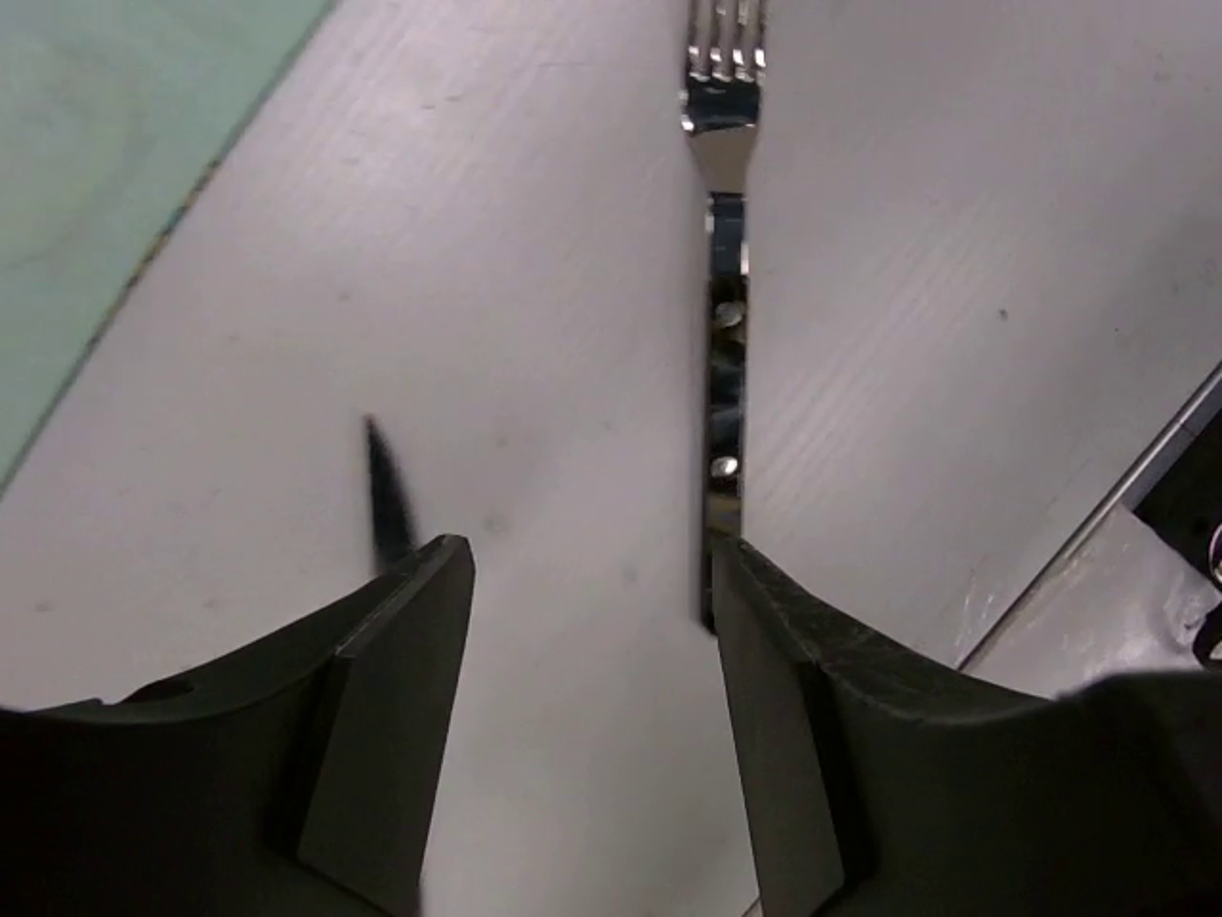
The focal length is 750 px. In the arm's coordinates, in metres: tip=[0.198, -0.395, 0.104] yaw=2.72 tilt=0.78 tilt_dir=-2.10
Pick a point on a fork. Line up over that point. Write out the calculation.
Fork: pixel (722, 77)
Going straight down, the gripper lands at: (570, 489)
Offset right in the image ~ 0.046 m
Offset up in the image ~ 0.123 m
Image right, in the arm's axes = (cos(yaw), sin(yaw)) = (cos(2.72), sin(2.72)) = (-0.912, 0.409)
Image up, in the arm's axes = (-sin(yaw), cos(yaw)) = (-0.409, -0.912)
Move = offset right * image right + offset up * image up = 0.046 * (-0.912, 0.409) + 0.123 * (-0.409, -0.912) = (-0.092, -0.093) m
Goal = tip + move = (0.198, -0.395) + (-0.092, -0.093) = (0.106, -0.488) m
Length of the move = sqrt((-0.092)**2 + (-0.093)**2) = 0.131 m
Already lined up (within 0.02 m)? 0.131 >= 0.02, so no
